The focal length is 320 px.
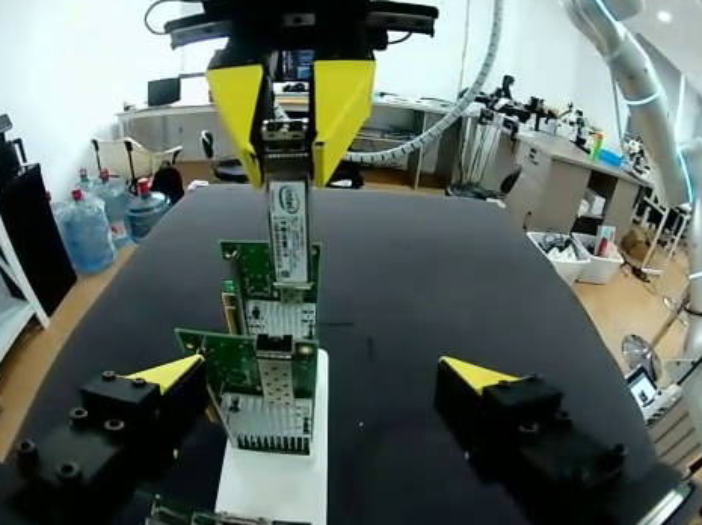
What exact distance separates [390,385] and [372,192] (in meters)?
0.445

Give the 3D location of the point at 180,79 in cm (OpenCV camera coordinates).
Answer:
(-139.6, -153.0, 204.4)

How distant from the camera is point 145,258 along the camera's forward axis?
397 millimetres

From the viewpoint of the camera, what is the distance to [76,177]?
156.3 centimetres

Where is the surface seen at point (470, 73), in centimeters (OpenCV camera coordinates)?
(115.3, -172.1, 241.8)

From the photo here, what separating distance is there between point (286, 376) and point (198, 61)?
3.254 meters

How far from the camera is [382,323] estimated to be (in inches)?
13.91

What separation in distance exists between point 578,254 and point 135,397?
7.280ft

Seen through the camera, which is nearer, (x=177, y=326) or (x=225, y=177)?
(x=177, y=326)

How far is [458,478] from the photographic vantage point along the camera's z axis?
0.678 feet

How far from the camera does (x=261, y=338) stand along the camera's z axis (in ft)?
0.426

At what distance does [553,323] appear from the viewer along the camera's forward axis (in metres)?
0.365

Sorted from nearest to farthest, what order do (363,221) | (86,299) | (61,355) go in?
(61,355), (363,221), (86,299)

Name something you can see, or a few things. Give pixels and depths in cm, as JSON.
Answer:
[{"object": "module", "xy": [287, 221], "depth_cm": 12.4}, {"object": "port", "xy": [277, 371], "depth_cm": 13.7}]

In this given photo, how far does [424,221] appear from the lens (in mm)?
564

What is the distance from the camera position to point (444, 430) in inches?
9.70

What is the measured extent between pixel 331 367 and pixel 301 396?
0.476ft

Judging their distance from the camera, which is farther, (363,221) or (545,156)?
(545,156)
